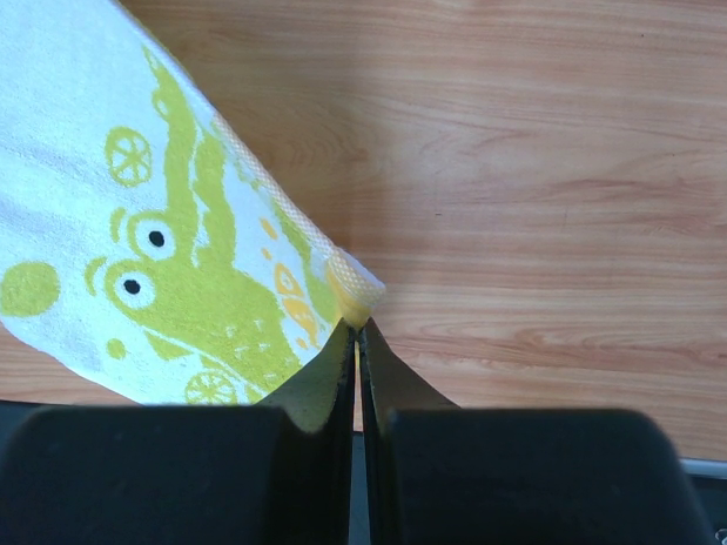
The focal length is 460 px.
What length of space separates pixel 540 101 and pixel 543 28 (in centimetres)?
3.2

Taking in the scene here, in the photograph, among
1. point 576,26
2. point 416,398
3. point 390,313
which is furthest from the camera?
point 390,313

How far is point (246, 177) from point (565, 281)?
0.589 feet

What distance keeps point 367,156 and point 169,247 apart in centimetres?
12.0

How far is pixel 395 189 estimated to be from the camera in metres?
0.238

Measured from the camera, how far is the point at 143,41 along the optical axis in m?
0.215

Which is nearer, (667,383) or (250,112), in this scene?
(250,112)

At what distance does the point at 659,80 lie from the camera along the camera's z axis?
21.5cm

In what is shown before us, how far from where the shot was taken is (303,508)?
0.174 feet

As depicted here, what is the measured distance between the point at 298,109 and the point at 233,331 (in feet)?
0.422

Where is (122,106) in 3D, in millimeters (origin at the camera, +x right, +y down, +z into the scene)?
(-122, -84, 227)

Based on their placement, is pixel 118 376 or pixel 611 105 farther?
pixel 118 376

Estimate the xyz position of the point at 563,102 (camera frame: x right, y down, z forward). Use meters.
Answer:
(0.097, -0.083, 0.220)

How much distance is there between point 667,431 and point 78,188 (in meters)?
0.371

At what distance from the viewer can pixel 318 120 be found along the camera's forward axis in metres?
0.229

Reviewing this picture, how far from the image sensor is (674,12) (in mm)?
205

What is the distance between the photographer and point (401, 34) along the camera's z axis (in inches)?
8.43

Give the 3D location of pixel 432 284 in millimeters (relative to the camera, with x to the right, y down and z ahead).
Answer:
(39, 7, 254)

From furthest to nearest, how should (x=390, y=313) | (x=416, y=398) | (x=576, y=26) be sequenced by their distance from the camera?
(x=390, y=313) > (x=576, y=26) > (x=416, y=398)

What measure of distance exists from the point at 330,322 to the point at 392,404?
0.165m

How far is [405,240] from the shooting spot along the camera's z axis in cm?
24.7

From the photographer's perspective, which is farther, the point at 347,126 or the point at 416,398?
the point at 347,126

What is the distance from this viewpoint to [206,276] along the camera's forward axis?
25.4cm
